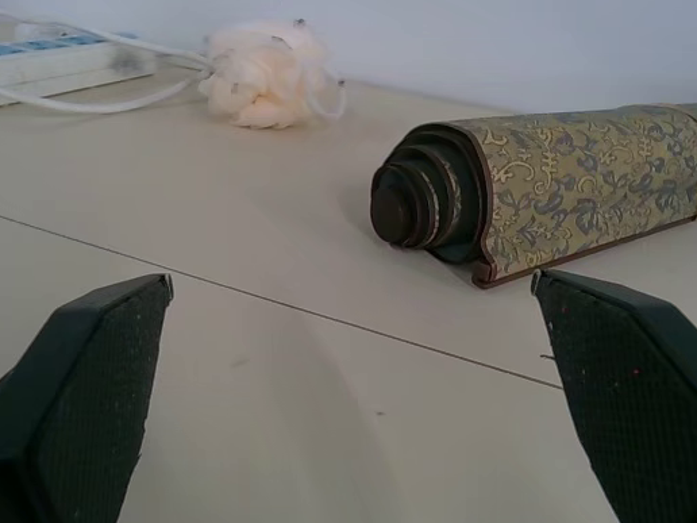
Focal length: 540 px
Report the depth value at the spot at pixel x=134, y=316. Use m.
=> Somewhere near 0.084 meters.
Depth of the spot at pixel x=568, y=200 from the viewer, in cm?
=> It's 25.8 centimeters away.
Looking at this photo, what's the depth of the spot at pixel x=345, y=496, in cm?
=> Approximately 13.8 centimeters.
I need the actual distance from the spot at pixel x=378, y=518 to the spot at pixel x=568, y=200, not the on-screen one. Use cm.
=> Around 18.4 centimeters, point to point.
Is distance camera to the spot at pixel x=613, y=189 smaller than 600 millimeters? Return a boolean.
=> True
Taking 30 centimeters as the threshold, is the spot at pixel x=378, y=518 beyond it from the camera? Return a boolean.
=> False
